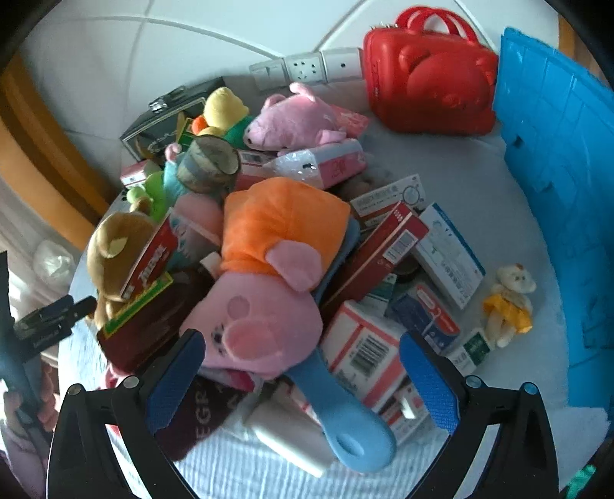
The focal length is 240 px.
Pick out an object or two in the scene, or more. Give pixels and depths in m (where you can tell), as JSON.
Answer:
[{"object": "blue bin", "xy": [556, 191]}, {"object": "red case", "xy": [426, 80], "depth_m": 0.282}, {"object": "light blue brush", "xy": [345, 414], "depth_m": 0.152}]

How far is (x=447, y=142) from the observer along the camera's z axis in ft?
1.270

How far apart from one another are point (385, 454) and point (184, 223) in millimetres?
264

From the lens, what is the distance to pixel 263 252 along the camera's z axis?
178 millimetres

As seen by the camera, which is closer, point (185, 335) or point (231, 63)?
point (185, 335)

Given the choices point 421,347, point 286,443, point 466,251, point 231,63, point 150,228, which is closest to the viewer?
point 421,347

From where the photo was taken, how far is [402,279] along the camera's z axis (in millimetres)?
259

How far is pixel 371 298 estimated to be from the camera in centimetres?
23.9

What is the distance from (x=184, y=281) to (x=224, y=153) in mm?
170

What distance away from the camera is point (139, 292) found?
19.1 centimetres

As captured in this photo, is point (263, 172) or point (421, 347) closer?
point (421, 347)

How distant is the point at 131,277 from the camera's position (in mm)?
184

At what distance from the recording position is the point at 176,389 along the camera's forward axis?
0.076m

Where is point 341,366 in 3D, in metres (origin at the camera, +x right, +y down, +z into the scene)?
(0.030, 0.085, 0.177)

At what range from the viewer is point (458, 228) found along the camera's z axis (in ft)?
0.964

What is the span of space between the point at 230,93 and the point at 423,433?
56.4 cm

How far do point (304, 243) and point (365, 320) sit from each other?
0.258 feet

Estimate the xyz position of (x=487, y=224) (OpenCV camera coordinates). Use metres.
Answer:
(0.285, -0.057, 0.285)
